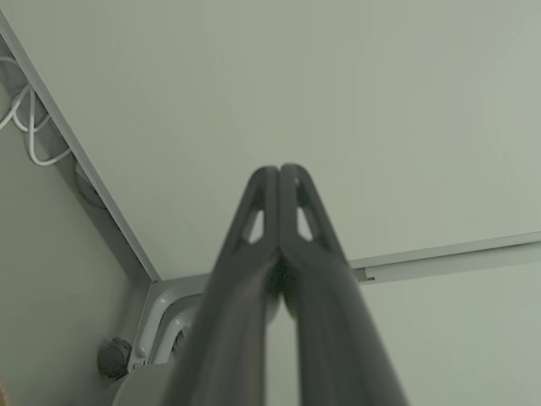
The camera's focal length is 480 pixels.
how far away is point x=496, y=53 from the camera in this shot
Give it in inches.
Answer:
approximately 25.4 inches
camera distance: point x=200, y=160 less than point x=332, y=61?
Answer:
no
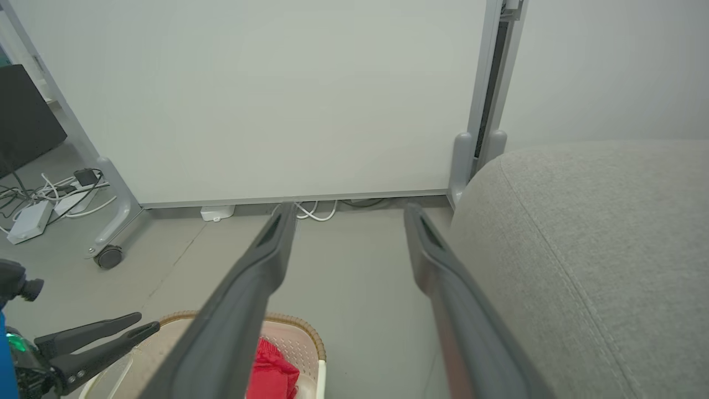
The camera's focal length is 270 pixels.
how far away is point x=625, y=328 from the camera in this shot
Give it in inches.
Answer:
approximately 6.4 inches
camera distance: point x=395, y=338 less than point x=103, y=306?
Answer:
yes
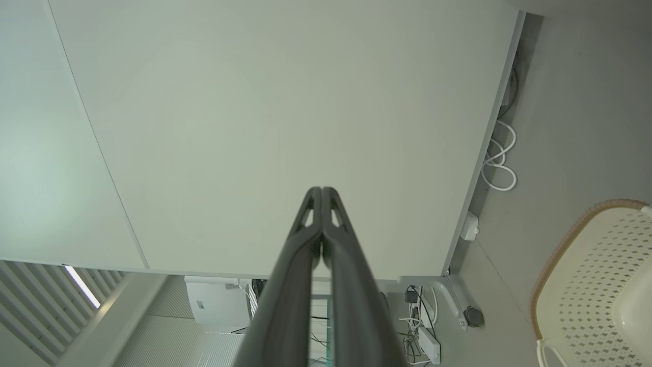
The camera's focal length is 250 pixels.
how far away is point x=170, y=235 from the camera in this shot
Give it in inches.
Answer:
approximately 35.6 inches
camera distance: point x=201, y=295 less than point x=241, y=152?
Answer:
no
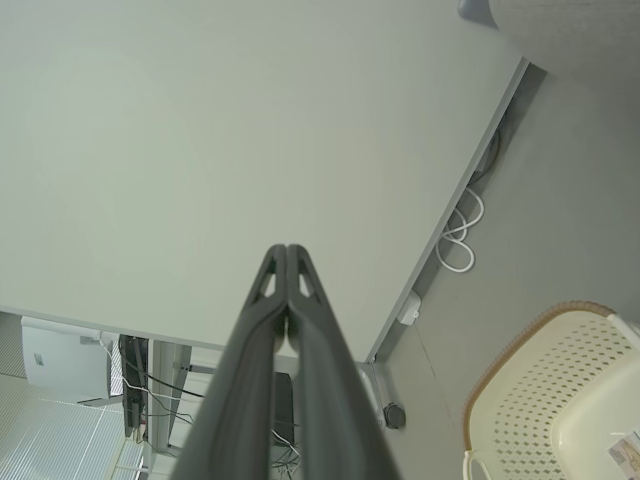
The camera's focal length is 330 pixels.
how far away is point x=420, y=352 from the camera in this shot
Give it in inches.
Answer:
approximately 36.0 inches
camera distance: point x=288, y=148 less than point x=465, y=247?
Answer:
yes
